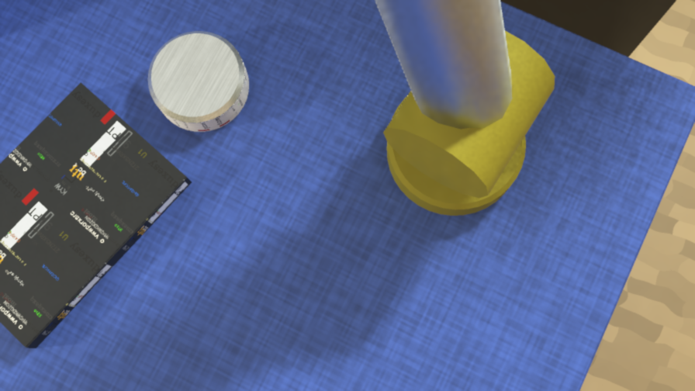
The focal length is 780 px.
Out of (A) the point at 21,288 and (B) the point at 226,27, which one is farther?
(B) the point at 226,27

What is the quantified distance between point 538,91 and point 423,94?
0.339ft

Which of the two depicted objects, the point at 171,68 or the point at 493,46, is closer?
the point at 493,46

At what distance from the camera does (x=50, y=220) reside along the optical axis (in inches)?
26.21

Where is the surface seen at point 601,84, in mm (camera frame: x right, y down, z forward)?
(229, -100, 699)

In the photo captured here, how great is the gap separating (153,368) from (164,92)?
0.24 meters

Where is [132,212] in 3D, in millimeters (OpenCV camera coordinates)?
(-185, 15, 665)

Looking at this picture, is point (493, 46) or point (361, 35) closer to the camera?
point (493, 46)

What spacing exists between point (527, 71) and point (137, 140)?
340 mm

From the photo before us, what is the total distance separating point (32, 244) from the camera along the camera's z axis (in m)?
0.66

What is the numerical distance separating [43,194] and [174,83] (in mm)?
148

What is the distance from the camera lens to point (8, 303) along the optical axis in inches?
25.65

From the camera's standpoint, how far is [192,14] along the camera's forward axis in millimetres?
724

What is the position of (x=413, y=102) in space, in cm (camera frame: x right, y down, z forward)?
(4.7, -6.7, 55.2)

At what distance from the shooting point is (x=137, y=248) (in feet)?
2.23

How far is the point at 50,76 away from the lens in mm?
715

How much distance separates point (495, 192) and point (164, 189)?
0.28 metres

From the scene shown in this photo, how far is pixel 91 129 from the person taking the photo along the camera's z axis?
68.2 centimetres

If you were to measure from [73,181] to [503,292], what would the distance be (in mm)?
383

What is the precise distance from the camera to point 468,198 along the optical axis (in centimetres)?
64.4

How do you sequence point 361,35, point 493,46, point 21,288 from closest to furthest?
point 493,46 → point 21,288 → point 361,35

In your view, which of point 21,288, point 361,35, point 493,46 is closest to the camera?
point 493,46

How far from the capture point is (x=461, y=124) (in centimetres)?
52.3
